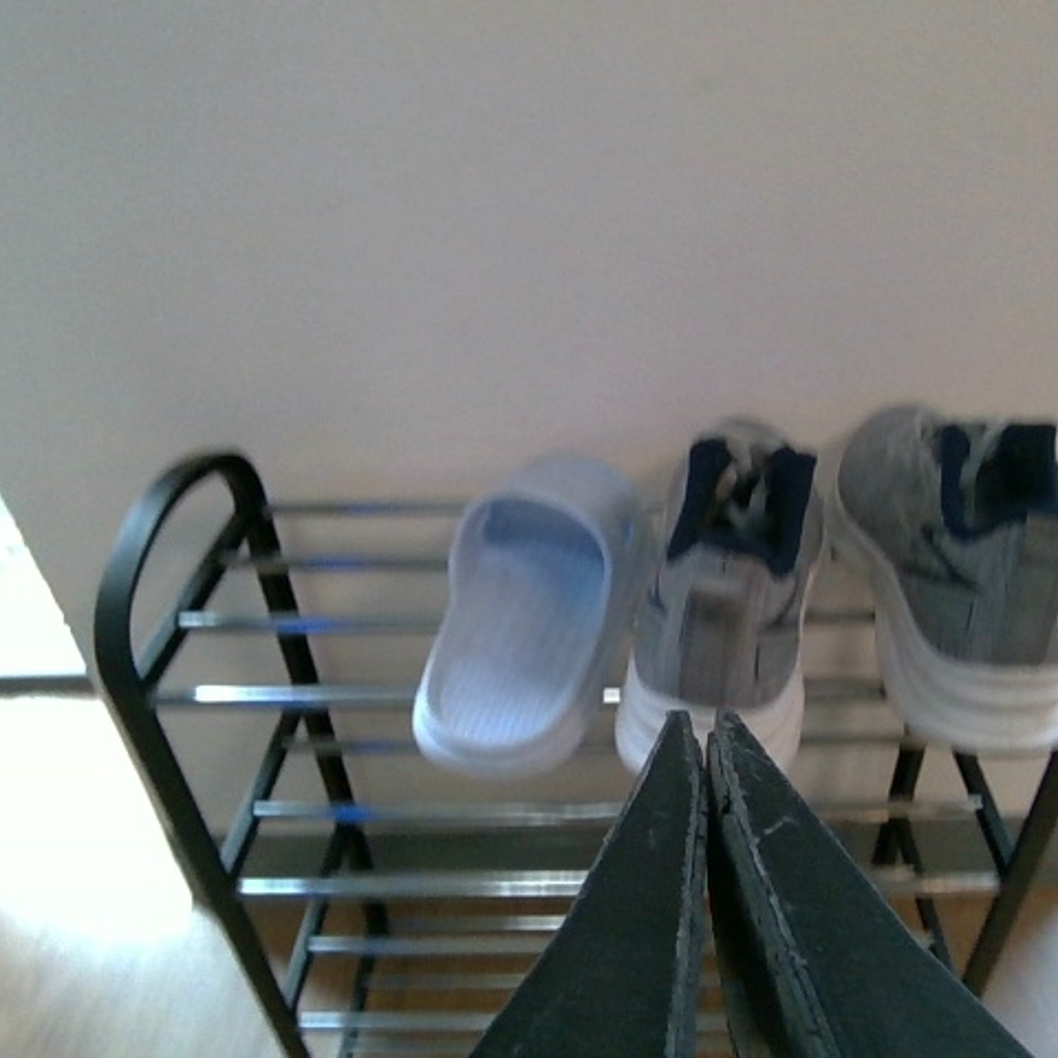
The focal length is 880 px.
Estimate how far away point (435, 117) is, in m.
0.47
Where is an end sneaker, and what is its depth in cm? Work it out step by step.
Pixel: (948, 512)
Edge pixels: (947, 422), (976, 753)
Apparent size = √((976 − 947)² + (753 − 422)²) = 332 px
Physical size ≈ 15.2 cm
Distance from the camera = focal length × physical size ÷ apparent size = 880 × 15.2 ÷ 332 = 40.3 cm
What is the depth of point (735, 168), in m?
0.48
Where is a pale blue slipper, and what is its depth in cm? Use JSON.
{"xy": [552, 549], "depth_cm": 49.3}
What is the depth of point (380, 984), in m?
0.80
